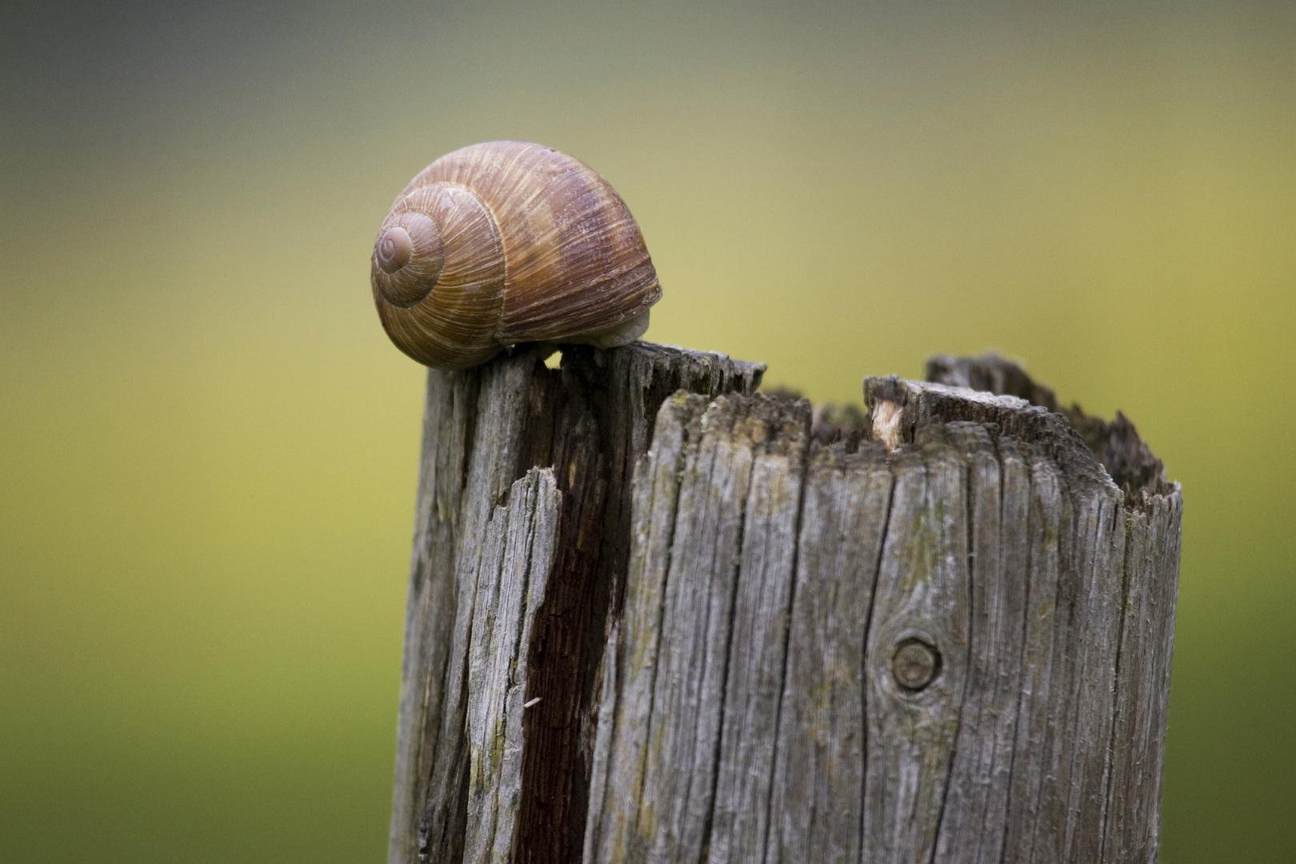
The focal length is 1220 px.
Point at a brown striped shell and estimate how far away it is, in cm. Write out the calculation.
Position in the image: (510, 258)
Edge pixels: (372, 263), (647, 253)
Span in the image = √((647 − 372)² + (263 − 253)²) = 275 px
True span ≈ 3.7 cm
Depth = focal length × true span / span in the image = 1220 × 3.7 / 275 = 16.4 cm
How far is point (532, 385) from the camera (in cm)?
16.8
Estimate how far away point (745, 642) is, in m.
0.13
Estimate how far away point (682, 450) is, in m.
0.13
